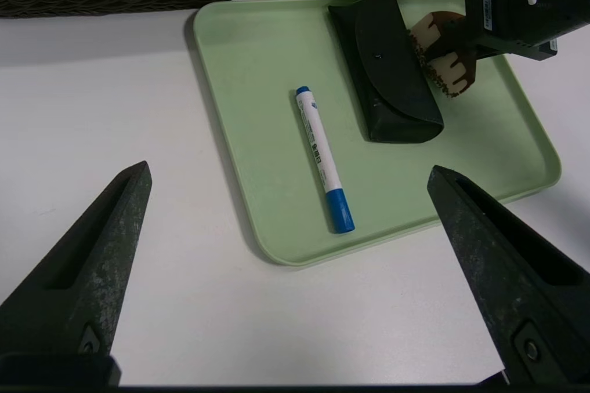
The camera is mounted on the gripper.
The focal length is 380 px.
1. If I'm looking through this camera, how far away is the black pouch in m? Digits only.
0.364
2. How wide should I open the fingers to get around the black pouch in m? Digits only.
0.069
3. Length of the black pouch in m? Digits only.
0.163
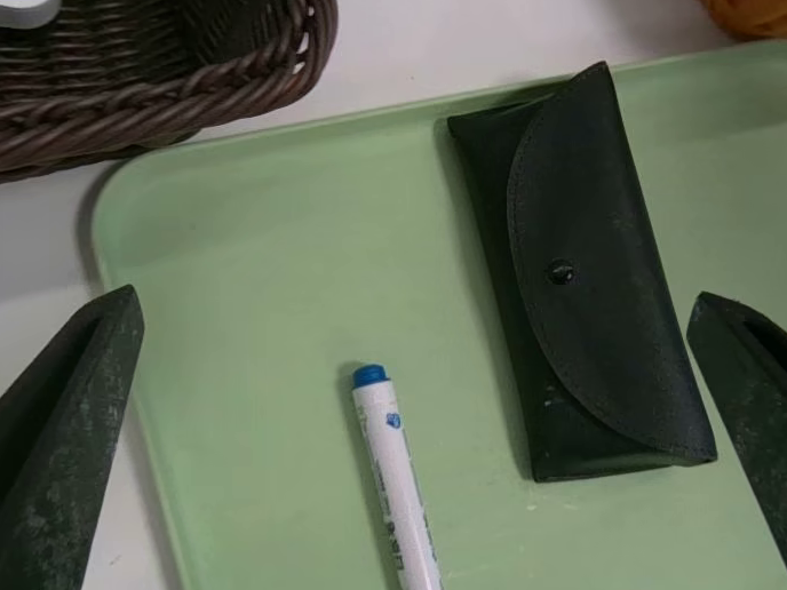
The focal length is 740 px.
4. If I'm looking through this camera, how far away is the smooth green tray in m? Digits only.
0.312
